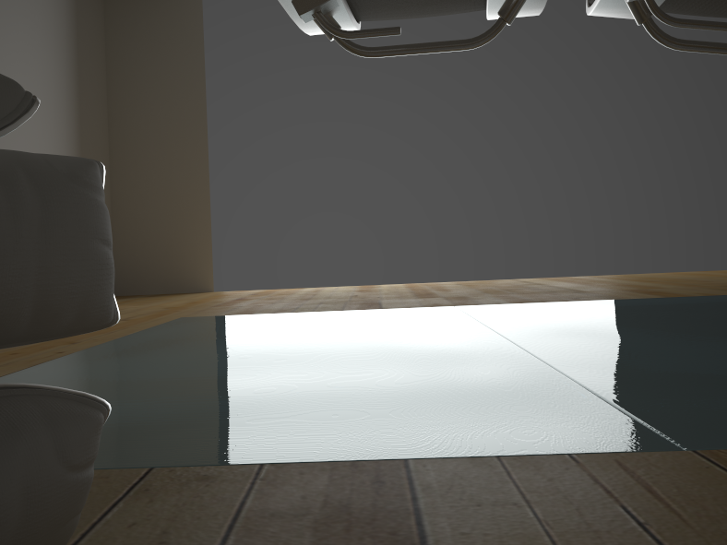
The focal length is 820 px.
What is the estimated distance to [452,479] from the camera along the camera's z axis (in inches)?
32.0

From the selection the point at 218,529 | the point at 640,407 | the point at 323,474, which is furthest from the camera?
the point at 640,407

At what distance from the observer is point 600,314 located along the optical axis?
261 cm

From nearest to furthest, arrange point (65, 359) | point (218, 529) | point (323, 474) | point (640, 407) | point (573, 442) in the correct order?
point (218, 529) → point (323, 474) → point (573, 442) → point (640, 407) → point (65, 359)

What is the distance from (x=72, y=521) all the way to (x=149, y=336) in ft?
6.59

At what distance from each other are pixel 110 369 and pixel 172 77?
4.55 m

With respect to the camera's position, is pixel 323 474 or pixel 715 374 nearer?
pixel 323 474

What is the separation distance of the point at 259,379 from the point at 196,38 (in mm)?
4899

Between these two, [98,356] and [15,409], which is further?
[98,356]

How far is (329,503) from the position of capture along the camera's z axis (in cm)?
75

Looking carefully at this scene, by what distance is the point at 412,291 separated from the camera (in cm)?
467

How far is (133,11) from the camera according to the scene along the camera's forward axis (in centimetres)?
590

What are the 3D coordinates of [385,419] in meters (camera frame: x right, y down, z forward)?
(0.03, 0.20, 1.11)

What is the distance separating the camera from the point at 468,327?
236 centimetres

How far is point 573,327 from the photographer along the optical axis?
88.2 inches

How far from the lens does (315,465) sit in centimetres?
88

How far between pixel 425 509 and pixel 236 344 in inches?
58.8

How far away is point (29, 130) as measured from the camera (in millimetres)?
4512

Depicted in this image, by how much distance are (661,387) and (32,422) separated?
1.00 metres

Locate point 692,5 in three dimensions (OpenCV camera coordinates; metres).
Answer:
(0.17, -0.14, 0.43)

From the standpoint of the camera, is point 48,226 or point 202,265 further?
point 202,265

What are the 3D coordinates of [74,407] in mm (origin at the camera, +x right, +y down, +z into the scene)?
(-200, 93, 563)

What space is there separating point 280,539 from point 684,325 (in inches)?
69.3
